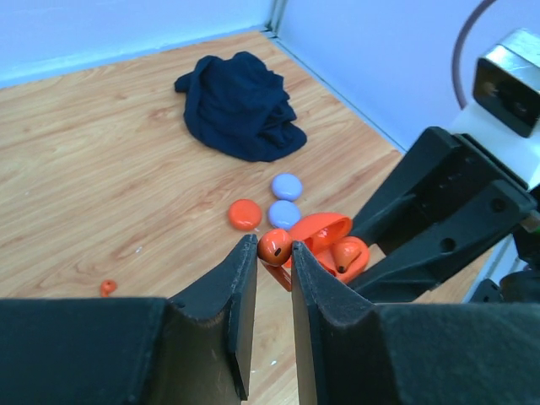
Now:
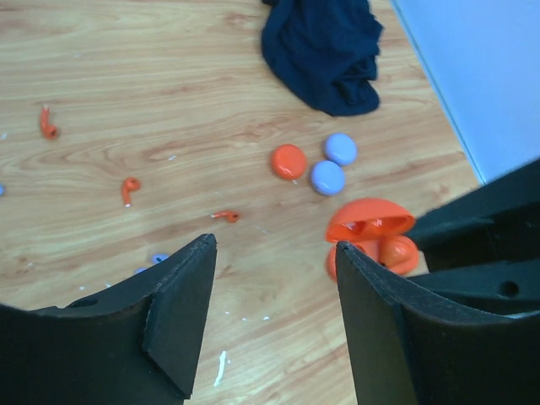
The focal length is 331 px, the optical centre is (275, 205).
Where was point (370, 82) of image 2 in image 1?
[292, 122]
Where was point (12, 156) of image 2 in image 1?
out of view
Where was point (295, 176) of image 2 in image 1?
[255, 224]
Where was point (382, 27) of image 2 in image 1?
[283, 77]
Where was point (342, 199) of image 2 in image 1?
hidden
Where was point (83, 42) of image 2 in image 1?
[30, 180]
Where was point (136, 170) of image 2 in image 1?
[108, 273]
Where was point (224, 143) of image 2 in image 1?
[182, 219]
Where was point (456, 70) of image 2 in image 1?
[362, 86]
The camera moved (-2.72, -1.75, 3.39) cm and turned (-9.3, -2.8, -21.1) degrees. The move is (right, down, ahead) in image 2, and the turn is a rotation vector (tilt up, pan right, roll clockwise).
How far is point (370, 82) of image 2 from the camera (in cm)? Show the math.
Same point in image 1: (292, 122)
Lens distortion: small
Without the rotation = (292, 122) rotated by (9.3, 2.8, 21.1) degrees = (350, 78)
Disparity in x = 350 - 370 = -20 px
Pixels from centre = 350 - 275 = 75 px
Depth = (focal length * move right - pixels from centre * move ahead) / disparity = (331 * (-2.72) - 75 * 3.39) / (-20) = (-900.32 - 254.25) / (-20) = -1154.57 / (-20) = 57.7 cm
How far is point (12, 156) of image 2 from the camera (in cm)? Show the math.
Same point in image 1: out of view, so can't triangulate
Depth: about 32.7 cm
